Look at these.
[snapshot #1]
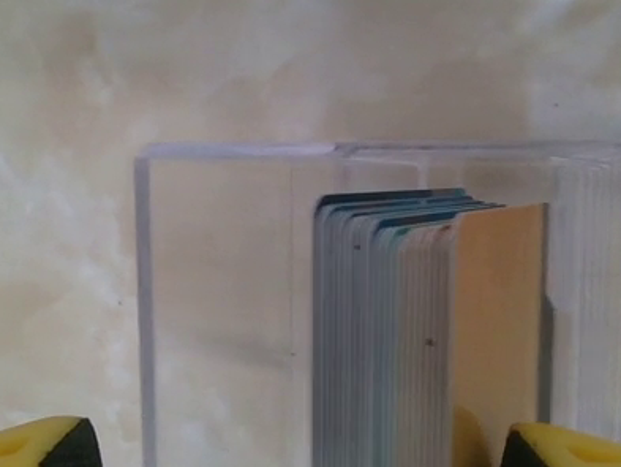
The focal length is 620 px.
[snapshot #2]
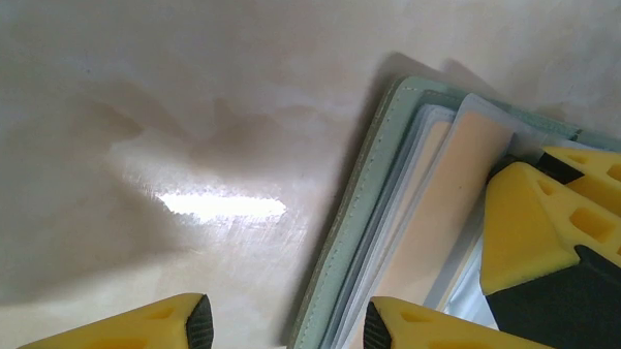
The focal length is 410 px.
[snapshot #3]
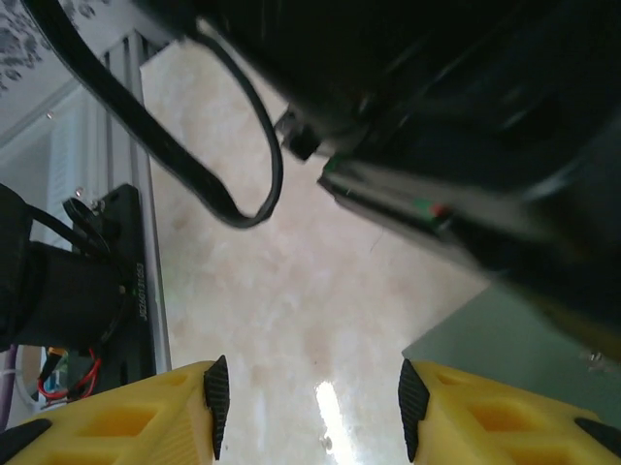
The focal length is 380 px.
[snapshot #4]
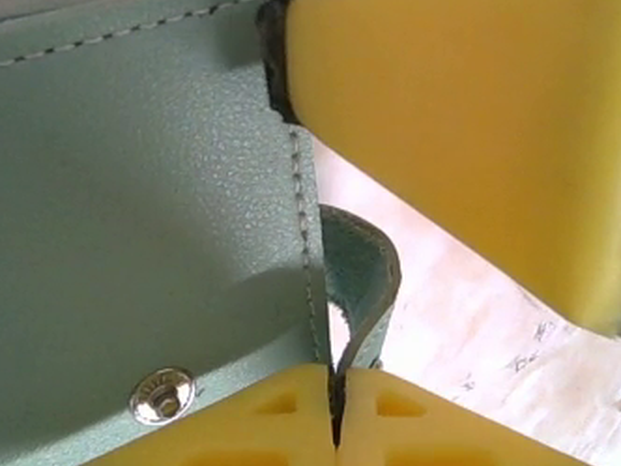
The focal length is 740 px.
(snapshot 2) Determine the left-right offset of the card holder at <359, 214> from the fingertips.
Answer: right: 0.021 m
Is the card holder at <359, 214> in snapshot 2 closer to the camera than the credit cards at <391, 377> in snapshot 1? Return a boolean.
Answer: false
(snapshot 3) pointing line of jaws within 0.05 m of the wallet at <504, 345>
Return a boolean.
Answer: false
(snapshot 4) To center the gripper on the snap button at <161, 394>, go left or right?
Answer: left
